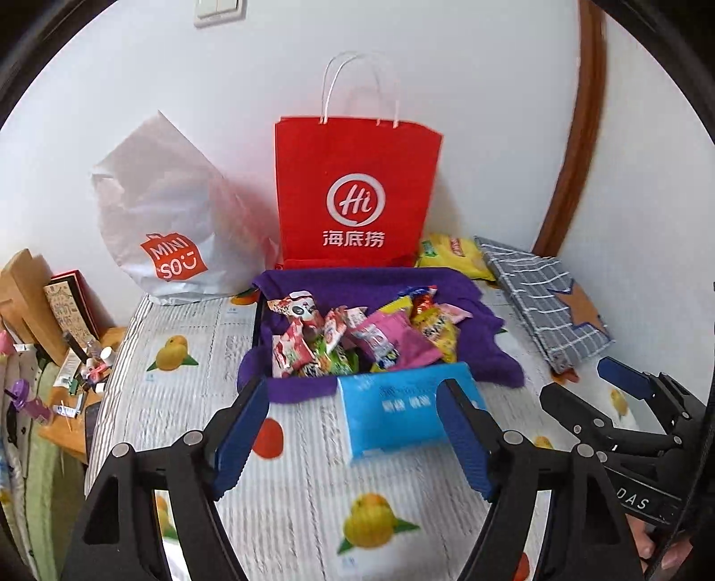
- nearer to lens (the spot at pixel 338,482 / the spot at pixel 202,468): The spot at pixel 202,468
- viewer distance to the spot at pixel 223,118: 337 mm
- distance from camera to the spot at pixel 179,260: 350 mm
- Euclidean distance the spot at pixel 223,118 to the spot at pixel 263,313: 338 mm
- camera range to the spot at pixel 499,408: 322 mm
